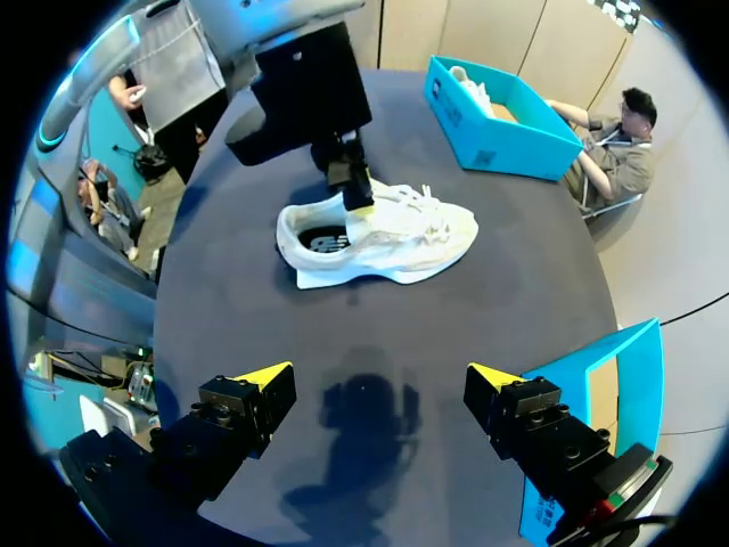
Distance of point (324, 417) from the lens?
roughly 0.284m
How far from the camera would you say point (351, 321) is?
roughly 0.332m
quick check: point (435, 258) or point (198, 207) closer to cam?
point (435, 258)
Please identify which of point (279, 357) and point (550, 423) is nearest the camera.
point (550, 423)
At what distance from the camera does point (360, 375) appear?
roughly 0.307m
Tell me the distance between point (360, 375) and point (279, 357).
roughly 0.118m
